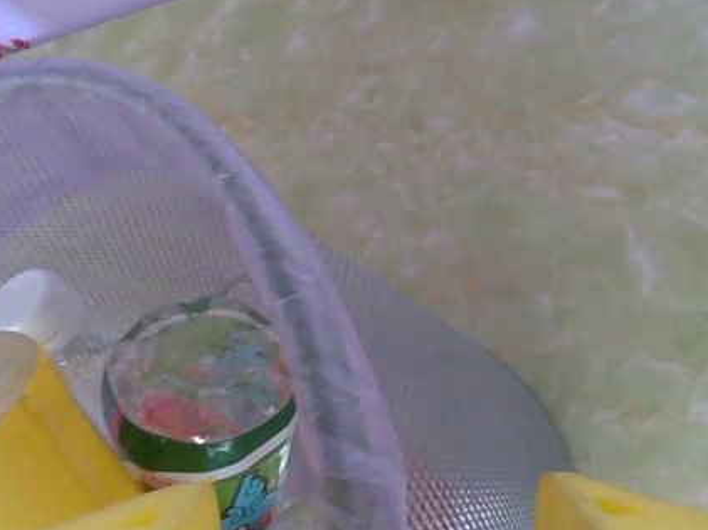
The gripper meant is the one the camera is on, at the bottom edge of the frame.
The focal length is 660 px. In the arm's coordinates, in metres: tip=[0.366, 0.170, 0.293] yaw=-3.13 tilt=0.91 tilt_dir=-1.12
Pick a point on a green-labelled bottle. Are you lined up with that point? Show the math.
Green-labelled bottle: pixel (202, 396)
Spot straight below the gripper: (376, 508)
Gap right in the picture ≈ -0.093 m
Gap up in the picture ≈ 0.032 m
Picture right, in the arm's axes = (cos(yaw), sin(yaw)) = (cos(-3.13), sin(-3.13)) = (-1.000, -0.012)
Picture up, in the arm's axes = (-sin(yaw), cos(yaw)) = (0.012, -1.000)
Move = gap right * picture right + gap up * picture up = -0.093 * (-1.000, -0.012) + 0.032 * (0.012, -1.000) = (0.093, -0.031) m
Target = tip + move = (0.366, 0.170) + (0.093, -0.031) = (0.459, 0.139) m
Length of the move = sqrt(0.093^2 + (-0.031)^2) = 0.098 m
Lined up (within 0.02 m)? 0.098 >= 0.02, so no
